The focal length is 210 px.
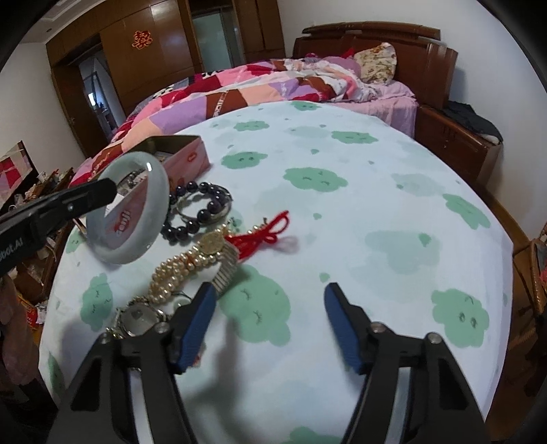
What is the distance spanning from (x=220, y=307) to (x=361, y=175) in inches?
7.71

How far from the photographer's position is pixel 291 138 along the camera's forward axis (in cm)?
29.3

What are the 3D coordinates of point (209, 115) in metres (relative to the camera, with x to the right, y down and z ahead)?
(-0.236, -0.477, 0.733)

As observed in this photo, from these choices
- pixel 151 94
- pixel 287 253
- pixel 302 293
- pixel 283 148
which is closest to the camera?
pixel 302 293

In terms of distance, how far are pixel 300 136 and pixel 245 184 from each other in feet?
0.43

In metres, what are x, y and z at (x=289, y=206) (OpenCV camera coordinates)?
(0.021, -0.026, 0.199)

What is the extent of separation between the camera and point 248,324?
12.9 centimetres

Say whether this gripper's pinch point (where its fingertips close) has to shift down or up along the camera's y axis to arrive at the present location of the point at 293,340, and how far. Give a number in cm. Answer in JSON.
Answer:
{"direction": "down", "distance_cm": 3.0}

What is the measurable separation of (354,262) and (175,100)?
1130 millimetres

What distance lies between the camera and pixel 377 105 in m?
0.85

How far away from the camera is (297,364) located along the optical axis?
105mm

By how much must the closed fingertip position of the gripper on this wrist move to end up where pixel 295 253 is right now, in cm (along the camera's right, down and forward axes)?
(2.1, -2.0, 3.3)

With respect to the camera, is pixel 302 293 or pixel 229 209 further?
pixel 229 209

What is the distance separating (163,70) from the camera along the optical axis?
2.03 m

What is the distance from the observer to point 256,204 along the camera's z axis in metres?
0.21

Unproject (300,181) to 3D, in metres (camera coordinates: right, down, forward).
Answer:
(0.036, -0.056, 0.222)

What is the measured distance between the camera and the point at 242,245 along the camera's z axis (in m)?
0.17

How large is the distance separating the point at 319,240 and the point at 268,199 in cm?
7.2

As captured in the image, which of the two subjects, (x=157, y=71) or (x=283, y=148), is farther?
(x=157, y=71)

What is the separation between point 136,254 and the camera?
0.315ft

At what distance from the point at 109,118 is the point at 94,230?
5.26m

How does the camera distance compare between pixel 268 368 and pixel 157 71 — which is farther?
pixel 157 71

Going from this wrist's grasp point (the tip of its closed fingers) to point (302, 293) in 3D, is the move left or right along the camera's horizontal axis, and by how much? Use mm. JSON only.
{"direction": "right", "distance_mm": 23}

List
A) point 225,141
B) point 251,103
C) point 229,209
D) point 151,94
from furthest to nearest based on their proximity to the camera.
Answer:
point 151,94
point 251,103
point 225,141
point 229,209

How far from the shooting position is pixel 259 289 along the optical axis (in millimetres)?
146

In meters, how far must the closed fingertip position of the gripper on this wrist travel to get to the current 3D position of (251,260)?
0.04

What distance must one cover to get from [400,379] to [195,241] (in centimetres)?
19.8
